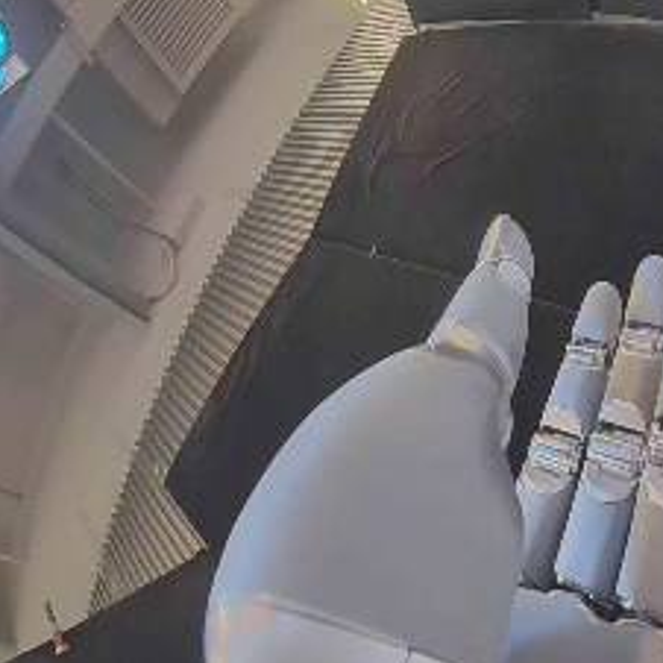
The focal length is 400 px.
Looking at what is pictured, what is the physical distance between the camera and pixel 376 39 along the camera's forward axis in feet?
5.447

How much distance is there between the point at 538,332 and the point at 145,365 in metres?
1.526

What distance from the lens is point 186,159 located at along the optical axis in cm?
200.8

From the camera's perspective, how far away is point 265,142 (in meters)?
1.912

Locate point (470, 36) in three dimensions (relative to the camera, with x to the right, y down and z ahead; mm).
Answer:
(418, -822, 1159)

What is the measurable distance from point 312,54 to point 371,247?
1.468 m

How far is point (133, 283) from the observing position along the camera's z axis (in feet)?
6.098

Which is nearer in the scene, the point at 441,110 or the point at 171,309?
the point at 441,110

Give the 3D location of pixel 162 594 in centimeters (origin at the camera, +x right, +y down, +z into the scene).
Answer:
(-34.6, 38.1, 68.6)

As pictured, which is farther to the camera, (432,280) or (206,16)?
(206,16)

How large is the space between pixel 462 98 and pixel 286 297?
0.697 m

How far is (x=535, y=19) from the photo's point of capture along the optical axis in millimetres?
1025

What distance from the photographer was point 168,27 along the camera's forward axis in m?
1.894

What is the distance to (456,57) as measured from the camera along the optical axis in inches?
45.46

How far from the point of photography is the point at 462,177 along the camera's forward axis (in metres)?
0.935

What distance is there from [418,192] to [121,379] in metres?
1.390

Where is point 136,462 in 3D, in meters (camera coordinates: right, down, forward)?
(-0.770, 0.378, 1.462)

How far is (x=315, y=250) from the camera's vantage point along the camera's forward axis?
1.180 metres

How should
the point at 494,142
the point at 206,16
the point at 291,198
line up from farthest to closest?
1. the point at 206,16
2. the point at 291,198
3. the point at 494,142

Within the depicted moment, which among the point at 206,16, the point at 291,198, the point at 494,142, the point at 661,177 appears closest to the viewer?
the point at 661,177

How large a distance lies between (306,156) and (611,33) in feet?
3.766

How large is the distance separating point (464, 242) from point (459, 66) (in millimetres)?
595

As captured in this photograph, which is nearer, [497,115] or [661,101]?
[661,101]
